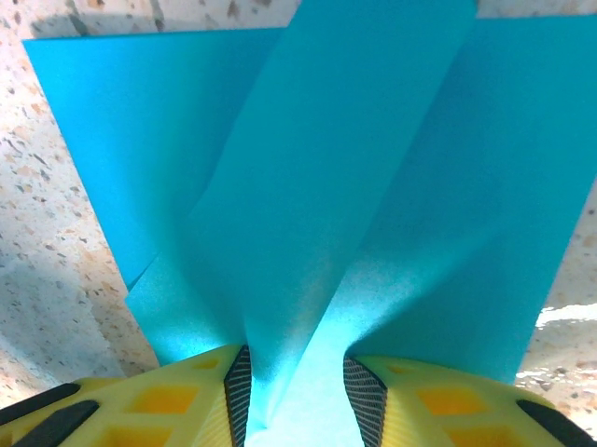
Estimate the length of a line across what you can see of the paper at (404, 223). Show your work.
Actual size ~ 9.5 cm
Endpoints: (101, 223), (574, 223)
Apparent size = 574 - 101 = 473 px
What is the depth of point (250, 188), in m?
0.069
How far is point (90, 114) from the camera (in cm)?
7.1
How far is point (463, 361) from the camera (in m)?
0.077
